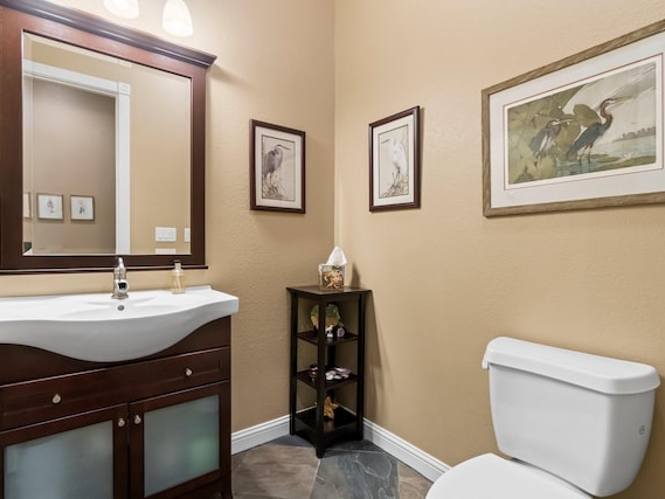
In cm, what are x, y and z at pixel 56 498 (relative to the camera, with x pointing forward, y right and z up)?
(123, -89, -81)

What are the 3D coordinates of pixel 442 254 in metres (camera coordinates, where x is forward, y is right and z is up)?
(1.66, 0.50, -0.02)

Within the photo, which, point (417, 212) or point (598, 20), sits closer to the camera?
point (598, 20)

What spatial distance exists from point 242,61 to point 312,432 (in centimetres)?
199

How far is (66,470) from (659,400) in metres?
1.86

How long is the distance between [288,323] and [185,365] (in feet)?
2.52

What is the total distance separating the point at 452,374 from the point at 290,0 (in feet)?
7.10

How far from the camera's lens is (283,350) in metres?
2.12

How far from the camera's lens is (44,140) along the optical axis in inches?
58.8

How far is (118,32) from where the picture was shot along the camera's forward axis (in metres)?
1.60

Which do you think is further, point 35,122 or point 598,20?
point 35,122

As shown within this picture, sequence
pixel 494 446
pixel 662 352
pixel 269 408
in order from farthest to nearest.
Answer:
pixel 269 408, pixel 494 446, pixel 662 352

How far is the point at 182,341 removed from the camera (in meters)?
1.42

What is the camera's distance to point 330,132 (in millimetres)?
2271

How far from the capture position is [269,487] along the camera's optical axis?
1671 mm

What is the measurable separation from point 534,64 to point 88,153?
180 cm

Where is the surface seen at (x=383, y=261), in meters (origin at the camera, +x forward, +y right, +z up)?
(1.96, 0.28, -0.06)

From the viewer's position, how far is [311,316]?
217cm

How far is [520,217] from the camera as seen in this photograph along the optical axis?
1.37 meters

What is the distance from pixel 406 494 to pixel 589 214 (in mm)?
1358

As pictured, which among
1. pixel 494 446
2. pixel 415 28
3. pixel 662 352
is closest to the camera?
pixel 662 352

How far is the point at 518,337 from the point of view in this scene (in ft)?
4.49

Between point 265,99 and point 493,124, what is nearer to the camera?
point 493,124
